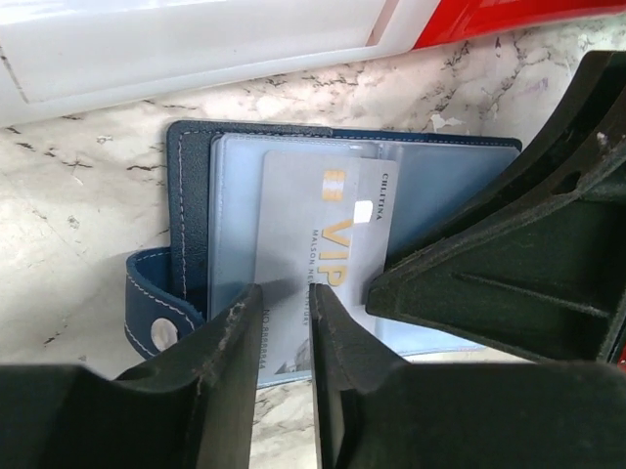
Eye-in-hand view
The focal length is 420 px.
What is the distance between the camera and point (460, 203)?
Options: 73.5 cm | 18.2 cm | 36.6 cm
18.2 cm

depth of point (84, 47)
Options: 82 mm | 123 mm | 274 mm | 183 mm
82 mm

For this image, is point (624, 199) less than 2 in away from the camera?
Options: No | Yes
No

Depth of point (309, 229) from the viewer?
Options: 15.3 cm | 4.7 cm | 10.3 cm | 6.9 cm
15.3 cm

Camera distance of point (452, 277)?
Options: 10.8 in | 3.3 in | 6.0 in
6.0 in

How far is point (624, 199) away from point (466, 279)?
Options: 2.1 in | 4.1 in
2.1 in

